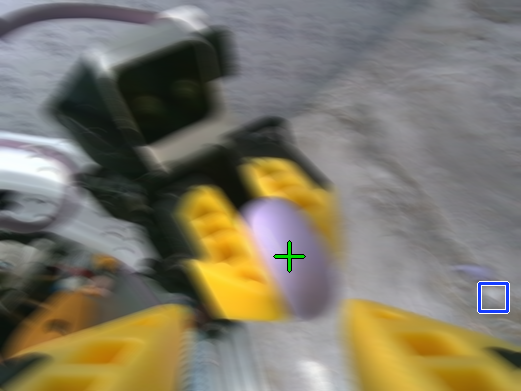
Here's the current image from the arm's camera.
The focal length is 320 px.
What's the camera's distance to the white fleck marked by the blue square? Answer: 323 mm or so.
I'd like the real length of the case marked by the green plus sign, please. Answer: Roughly 46 mm.
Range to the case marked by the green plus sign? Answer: 105 mm, roughly.
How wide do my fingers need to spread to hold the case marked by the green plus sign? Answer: My estimate is 22 mm.
